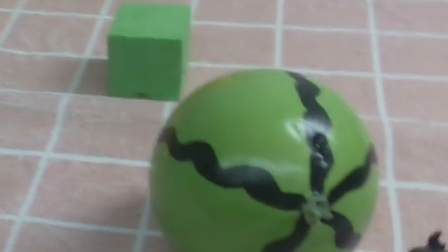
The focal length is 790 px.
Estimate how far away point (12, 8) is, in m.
0.441
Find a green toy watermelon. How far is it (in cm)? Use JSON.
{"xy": [263, 192], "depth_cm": 23.5}
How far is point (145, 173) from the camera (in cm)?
33.1
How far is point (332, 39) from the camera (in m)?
0.409
